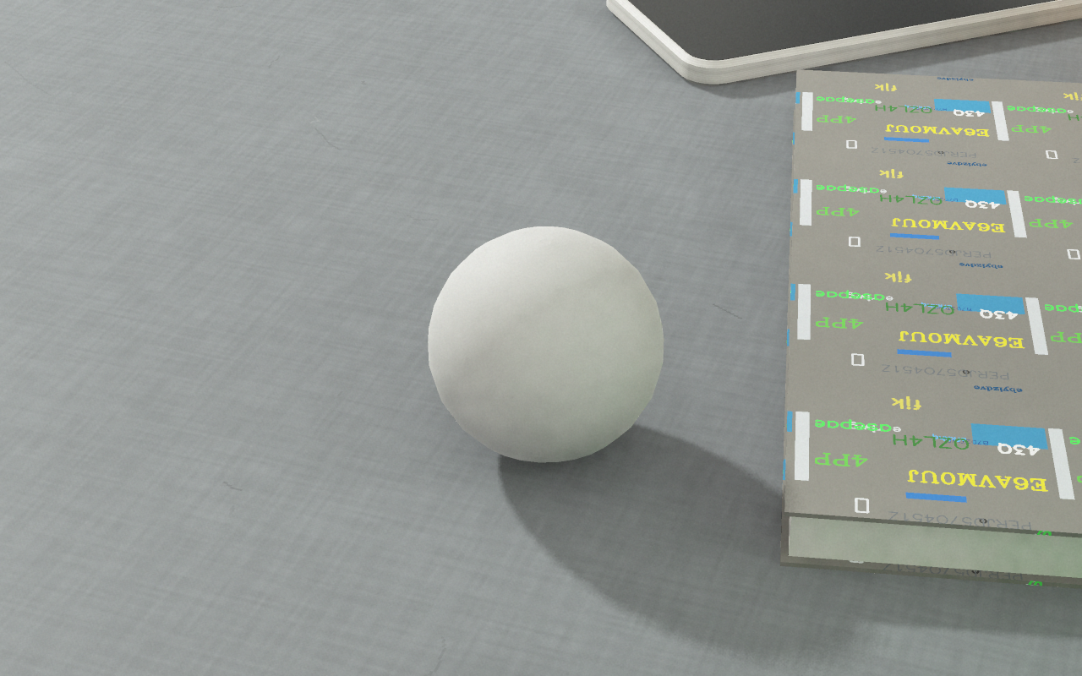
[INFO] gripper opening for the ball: 4.7 cm.
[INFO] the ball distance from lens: 36.0 cm.
